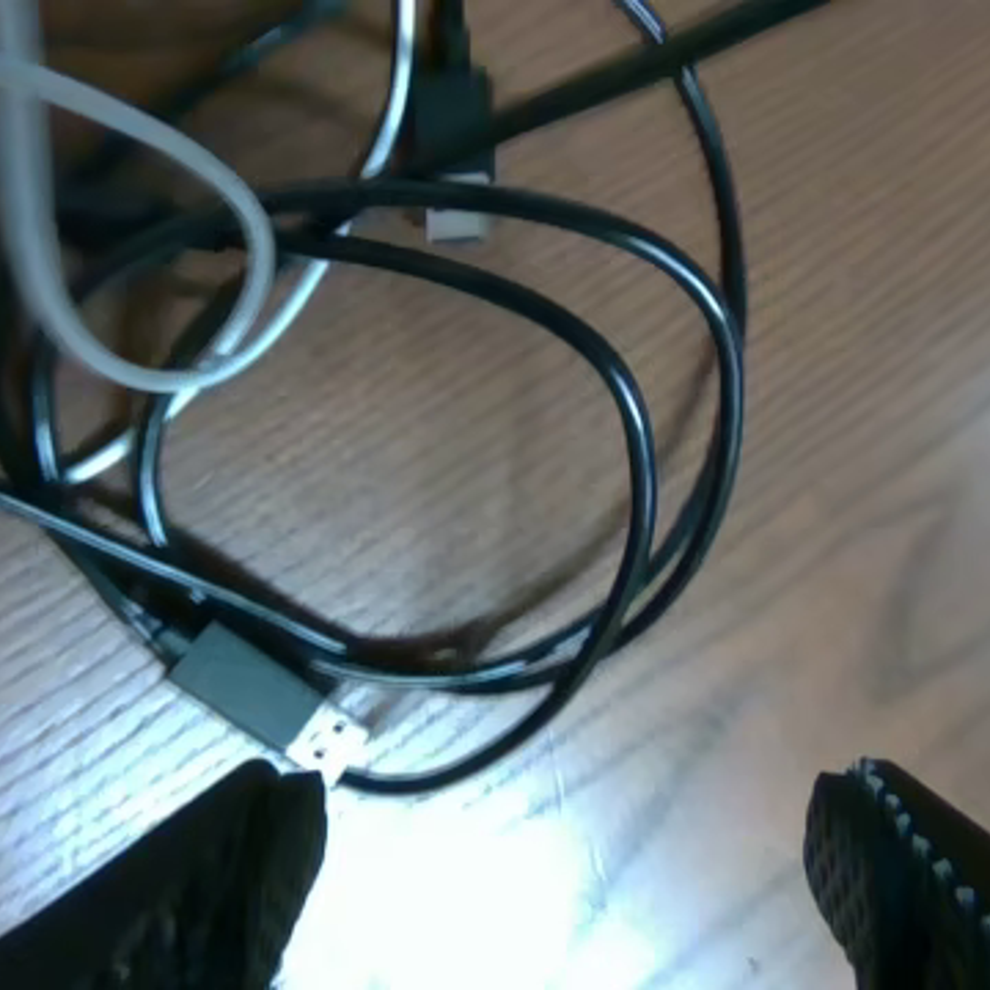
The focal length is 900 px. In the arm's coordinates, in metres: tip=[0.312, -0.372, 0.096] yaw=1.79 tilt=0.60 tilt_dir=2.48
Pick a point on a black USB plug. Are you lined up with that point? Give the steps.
Black USB plug: pixel (232, 677)
Where the gripper would land if lowered straight down: (338, 615)
Gap right in the image: about -0.023 m
Gap up in the image: about -0.008 m
Image right, in the arm's axes = (cos(yaw), sin(yaw)) = (cos(1.79), sin(1.79)) = (-0.217, 0.976)
Image up, in the arm's axes = (-sin(yaw), cos(yaw)) = (-0.976, -0.217)
Move = gap right * image right + gap up * image up = -0.023 * (-0.217, 0.976) + (-0.008) * (-0.976, -0.217) = (0.013, -0.021) m
Target = tip + move = (0.312, -0.372) + (0.013, -0.021) = (0.325, -0.393) m
Distance to move = sqrt(0.013^2 + (-0.021)^2) = 0.025 m
Lined up (within 0.02 m)? 0.025 >= 0.02, so no
